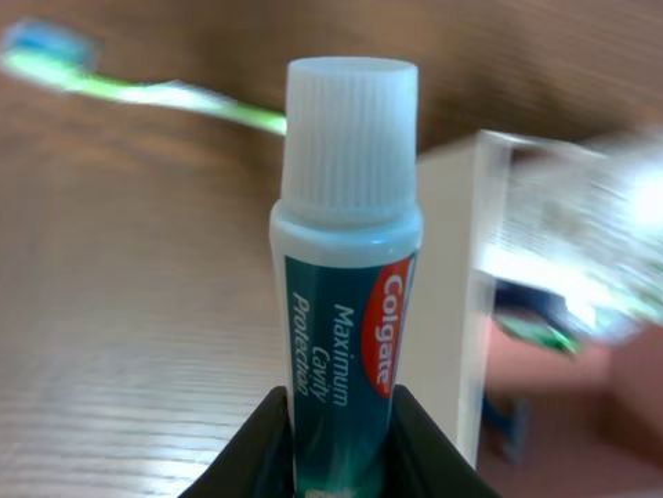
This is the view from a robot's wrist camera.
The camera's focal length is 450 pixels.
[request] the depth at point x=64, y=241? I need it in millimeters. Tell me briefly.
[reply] About 237 millimetres.
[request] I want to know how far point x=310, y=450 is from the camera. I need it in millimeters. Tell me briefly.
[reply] Depth: 75 millimetres.
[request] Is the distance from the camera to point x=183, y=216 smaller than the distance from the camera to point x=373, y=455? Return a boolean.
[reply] False
